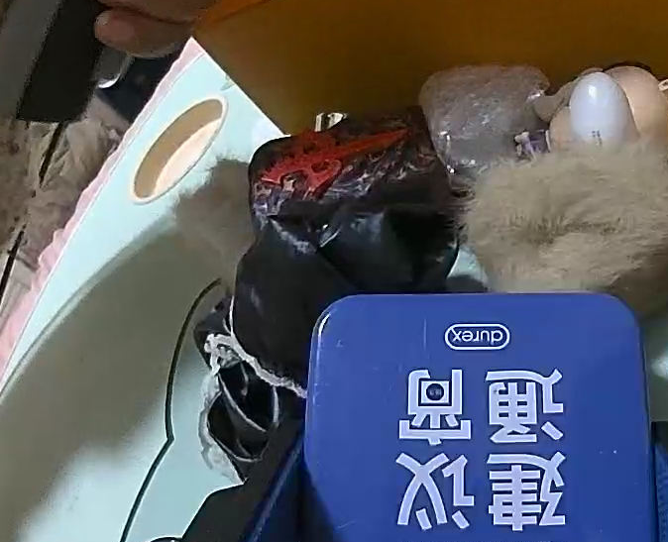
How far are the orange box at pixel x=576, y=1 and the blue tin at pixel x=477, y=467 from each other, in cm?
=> Estimated: 12.3 cm.
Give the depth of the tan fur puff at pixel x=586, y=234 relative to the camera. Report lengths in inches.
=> 4.7 in.
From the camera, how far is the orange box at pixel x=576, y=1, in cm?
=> Roughly 14.4 cm from the viewpoint.
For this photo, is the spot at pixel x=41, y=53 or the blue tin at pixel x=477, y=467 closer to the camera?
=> Going with the blue tin at pixel x=477, y=467.
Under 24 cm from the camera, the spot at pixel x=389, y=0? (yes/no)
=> yes
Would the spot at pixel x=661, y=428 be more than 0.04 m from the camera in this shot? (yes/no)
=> yes
